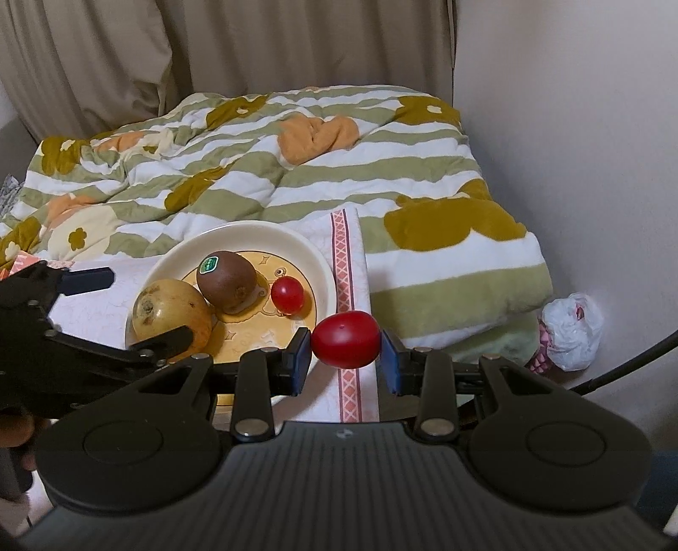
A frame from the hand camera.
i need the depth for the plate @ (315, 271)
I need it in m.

About 0.278 m

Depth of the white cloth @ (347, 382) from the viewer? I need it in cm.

About 23.2 cm

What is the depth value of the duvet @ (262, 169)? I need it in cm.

About 69.6 cm

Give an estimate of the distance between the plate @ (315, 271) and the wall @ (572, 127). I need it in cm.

About 61.4 cm

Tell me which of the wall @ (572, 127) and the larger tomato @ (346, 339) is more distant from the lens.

The wall

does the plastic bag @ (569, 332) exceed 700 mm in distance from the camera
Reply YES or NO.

NO

